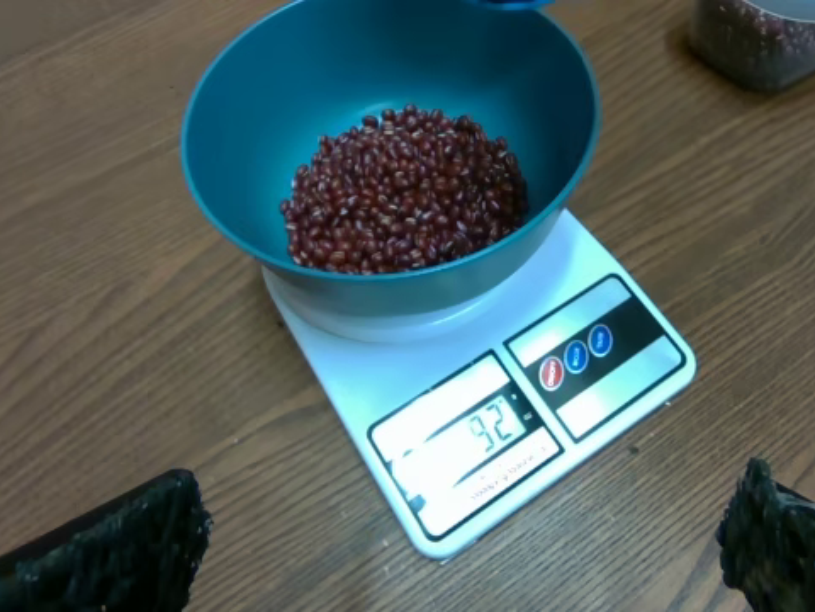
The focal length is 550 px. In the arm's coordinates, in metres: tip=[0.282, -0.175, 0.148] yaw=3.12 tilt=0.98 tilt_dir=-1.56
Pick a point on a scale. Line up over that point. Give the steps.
Scale: pixel (486, 390)
Spot straight below the gripper: (488, 576)
Error right in the picture ≈ -0.001 m
Error up in the picture ≈ 0.075 m
Picture right, in the arm's axes = (cos(yaw), sin(yaw)) = (cos(3.12), sin(3.12)) = (-1.000, 0.022)
Picture up, in the arm's axes = (-sin(yaw), cos(yaw)) = (-0.022, -1.000)
Move = error right × picture right + error up × picture up = -0.001 × (-1.000, 0.022) + 0.075 × (-0.022, -1.000) = (-0.001, -0.075) m
Goal = tip + move = (0.282, -0.175) + (-0.001, -0.075) = (0.281, -0.250) m
Distance to move = √((-0.001)² + (-0.075)²) = 0.075 m
Lined up before the move (within 0.02 m)? 0.075 ≥ 0.02, so no
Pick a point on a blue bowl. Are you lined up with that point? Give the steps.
Blue bowl: pixel (335, 60)
Spot straight below the gripper: (488, 576)
Error right in the picture ≈ -0.076 m
Error up in the picture ≈ 0.227 m
Picture right, in the arm's axes = (cos(yaw), sin(yaw)) = (cos(3.12), sin(3.12)) = (-1.000, 0.022)
Picture up, in the arm's axes = (-sin(yaw), cos(yaw)) = (-0.022, -1.000)
Move = error right × picture right + error up × picture up = -0.076 × (-1.000, 0.022) + 0.227 × (-0.022, -1.000) = (0.071, -0.229) m
Goal = tip + move = (0.282, -0.175) + (0.071, -0.229) = (0.353, -0.404) m
Distance to move = √(0.071² + (-0.229)²) = 0.240 m
Lined up (within 0.02 m)? 0.240 ≥ 0.02, so no
